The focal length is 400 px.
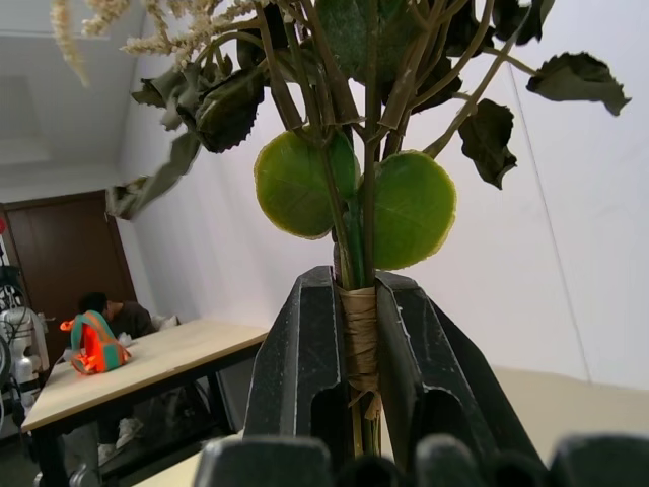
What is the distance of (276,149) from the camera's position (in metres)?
0.097

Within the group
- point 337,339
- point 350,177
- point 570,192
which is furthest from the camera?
point 570,192

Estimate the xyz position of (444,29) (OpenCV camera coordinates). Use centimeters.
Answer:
(3.0, -5.1, 9.5)

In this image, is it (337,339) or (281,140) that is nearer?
(337,339)

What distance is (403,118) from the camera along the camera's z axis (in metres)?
0.095

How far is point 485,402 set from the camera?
6.1cm

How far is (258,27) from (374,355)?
8.1cm

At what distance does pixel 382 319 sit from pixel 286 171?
0.041m

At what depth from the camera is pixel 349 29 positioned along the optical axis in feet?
0.292

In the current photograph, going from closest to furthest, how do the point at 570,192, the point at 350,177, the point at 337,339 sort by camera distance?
1. the point at 337,339
2. the point at 350,177
3. the point at 570,192

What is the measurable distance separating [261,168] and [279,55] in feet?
0.089

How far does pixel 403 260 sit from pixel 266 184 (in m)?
0.038

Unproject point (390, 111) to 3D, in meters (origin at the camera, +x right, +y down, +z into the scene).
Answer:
(0.017, -0.030, 0.092)

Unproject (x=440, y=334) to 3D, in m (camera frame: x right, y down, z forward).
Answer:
(0.021, 0.016, 0.069)

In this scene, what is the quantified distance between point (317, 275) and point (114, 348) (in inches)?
53.54

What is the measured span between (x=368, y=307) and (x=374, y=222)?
0.76 inches

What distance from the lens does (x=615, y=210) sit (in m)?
0.534

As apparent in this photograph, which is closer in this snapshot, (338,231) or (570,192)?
(338,231)

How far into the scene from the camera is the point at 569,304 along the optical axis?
60.5 cm

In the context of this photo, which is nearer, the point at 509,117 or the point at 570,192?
the point at 509,117

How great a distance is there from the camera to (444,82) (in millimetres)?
99

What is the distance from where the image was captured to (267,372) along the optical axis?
0.065 metres

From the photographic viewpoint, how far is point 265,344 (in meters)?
0.072
